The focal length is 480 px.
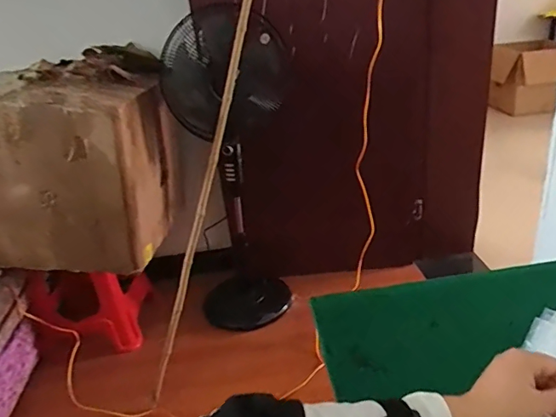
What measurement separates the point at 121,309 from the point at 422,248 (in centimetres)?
124.1

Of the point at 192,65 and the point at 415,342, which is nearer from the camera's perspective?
the point at 415,342

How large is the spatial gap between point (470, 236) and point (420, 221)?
9.41 inches

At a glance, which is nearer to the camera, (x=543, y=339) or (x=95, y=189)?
(x=543, y=339)

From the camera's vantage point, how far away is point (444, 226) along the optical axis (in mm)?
1991

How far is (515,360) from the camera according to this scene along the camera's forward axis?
429mm

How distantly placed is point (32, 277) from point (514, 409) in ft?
5.47

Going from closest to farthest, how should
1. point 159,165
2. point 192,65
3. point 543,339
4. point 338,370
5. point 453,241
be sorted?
point 543,339 < point 338,370 < point 192,65 < point 159,165 < point 453,241

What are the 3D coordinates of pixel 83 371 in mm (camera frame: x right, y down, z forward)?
(-655, 555, 1642)

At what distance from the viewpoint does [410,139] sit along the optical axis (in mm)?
1808

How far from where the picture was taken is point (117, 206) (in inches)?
55.48

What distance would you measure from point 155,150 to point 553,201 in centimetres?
115.6

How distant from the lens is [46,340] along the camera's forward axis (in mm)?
1652

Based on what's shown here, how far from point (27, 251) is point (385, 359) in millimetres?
1254

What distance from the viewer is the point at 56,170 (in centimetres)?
135.4

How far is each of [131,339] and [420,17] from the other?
1523 mm

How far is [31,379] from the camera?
5.244ft

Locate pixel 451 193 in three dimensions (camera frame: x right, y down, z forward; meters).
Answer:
(0.718, -0.060, 1.942)

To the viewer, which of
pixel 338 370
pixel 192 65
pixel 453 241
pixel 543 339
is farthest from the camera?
pixel 453 241

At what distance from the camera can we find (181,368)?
166.8 centimetres

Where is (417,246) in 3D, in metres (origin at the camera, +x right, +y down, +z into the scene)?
(0.600, 0.163, 2.015)

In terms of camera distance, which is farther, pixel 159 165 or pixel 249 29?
pixel 159 165

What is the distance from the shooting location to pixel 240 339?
5.858 ft
